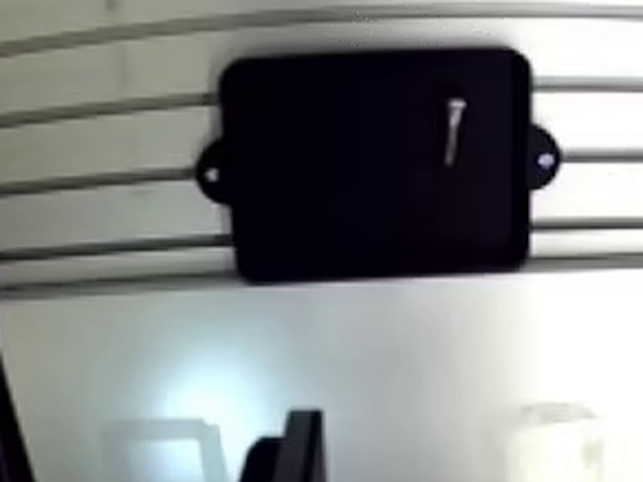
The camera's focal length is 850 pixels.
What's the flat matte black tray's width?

I'd put it at 15.2 centimetres.

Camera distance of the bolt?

53.4 centimetres from the camera.

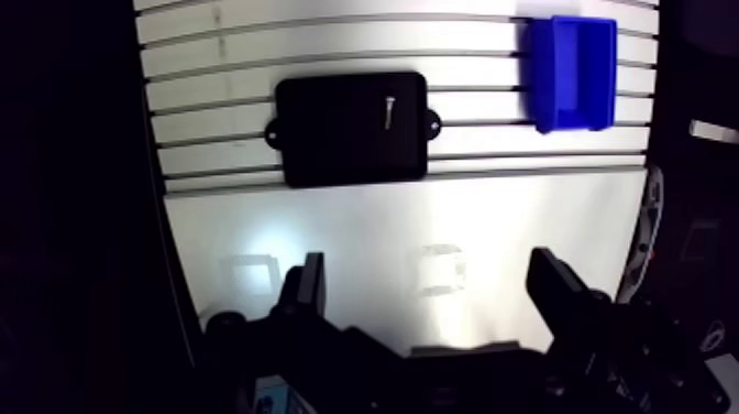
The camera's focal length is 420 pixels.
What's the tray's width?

I'd put it at 15.3 centimetres.

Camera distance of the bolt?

55.1 centimetres from the camera.

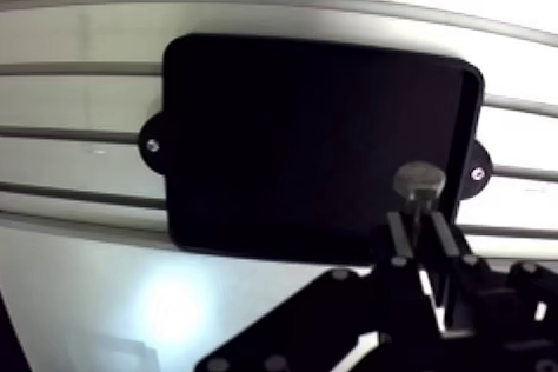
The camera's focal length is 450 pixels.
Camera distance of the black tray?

28.5 centimetres from the camera.

